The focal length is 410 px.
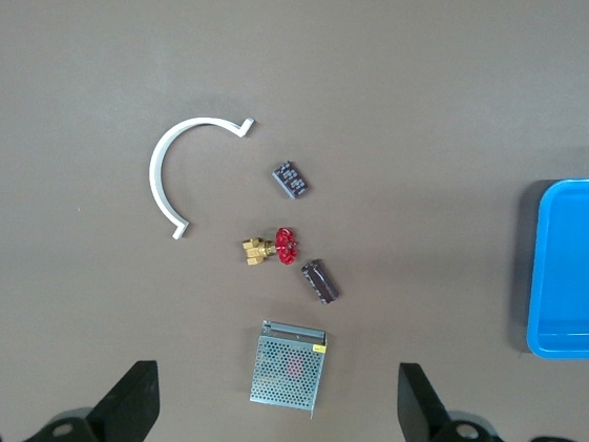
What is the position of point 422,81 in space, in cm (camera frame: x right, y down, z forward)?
(17.5, -19.0, 55.4)

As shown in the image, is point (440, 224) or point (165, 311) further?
point (165, 311)

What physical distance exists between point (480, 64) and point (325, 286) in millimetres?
371

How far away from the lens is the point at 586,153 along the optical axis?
56.0 centimetres

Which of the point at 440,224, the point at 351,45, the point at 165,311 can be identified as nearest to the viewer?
the point at 351,45

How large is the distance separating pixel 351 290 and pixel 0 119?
0.563m

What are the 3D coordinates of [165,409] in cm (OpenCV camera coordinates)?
(-21.1, 31.0, 65.9)

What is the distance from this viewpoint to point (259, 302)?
2.035 ft

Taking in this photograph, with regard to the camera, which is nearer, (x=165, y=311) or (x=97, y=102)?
(x=97, y=102)

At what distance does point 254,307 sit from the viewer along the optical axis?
622mm

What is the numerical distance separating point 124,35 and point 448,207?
0.510 metres

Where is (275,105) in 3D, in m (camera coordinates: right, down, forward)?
(-0.026, -0.160, 0.568)

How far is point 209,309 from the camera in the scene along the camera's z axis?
0.626m

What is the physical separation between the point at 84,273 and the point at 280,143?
359mm

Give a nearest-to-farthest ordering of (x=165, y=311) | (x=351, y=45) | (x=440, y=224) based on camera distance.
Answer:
(x=351, y=45)
(x=440, y=224)
(x=165, y=311)

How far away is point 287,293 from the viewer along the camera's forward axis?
615 millimetres

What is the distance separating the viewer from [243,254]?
0.608m

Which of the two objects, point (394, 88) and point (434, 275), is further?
point (434, 275)

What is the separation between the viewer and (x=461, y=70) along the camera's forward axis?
549mm

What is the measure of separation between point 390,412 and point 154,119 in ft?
1.886

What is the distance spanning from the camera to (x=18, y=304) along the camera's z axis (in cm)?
63.7

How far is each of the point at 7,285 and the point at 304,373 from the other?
478 mm

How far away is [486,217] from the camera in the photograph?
58.2 centimetres
